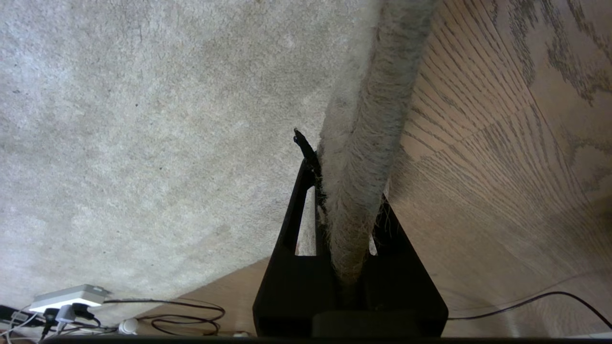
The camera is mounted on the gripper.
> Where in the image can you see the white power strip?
67,297
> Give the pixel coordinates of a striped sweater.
no striped sweater visible
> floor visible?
yes
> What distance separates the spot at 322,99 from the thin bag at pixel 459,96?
thin bag not found
